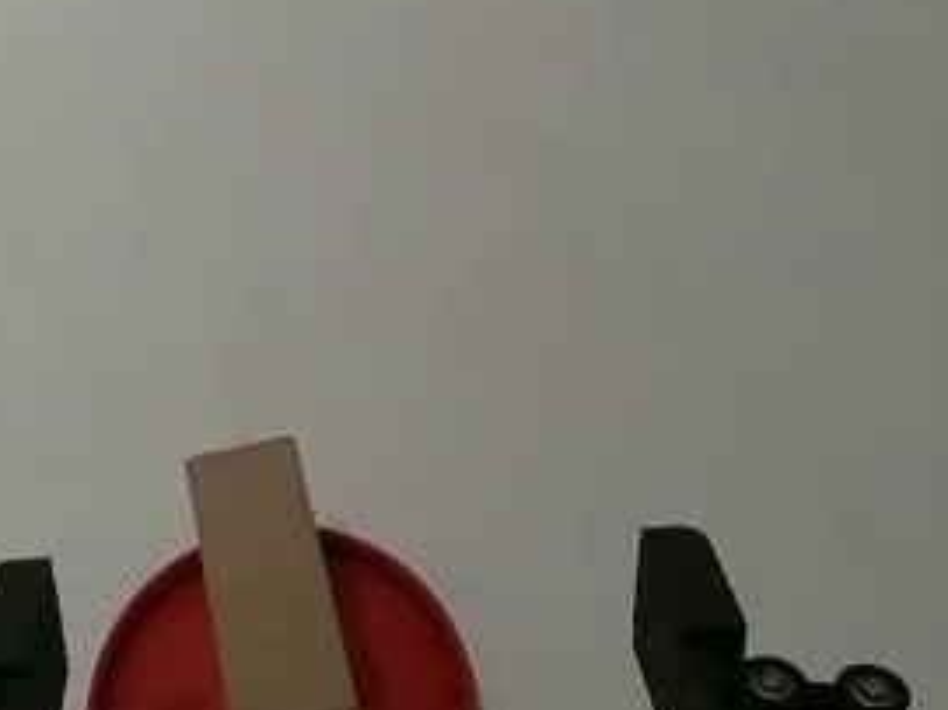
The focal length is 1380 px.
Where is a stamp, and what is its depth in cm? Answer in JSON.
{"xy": [271, 613], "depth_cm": 21.2}
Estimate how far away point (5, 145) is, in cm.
31.8
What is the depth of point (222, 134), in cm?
31.7
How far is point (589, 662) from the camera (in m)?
0.25
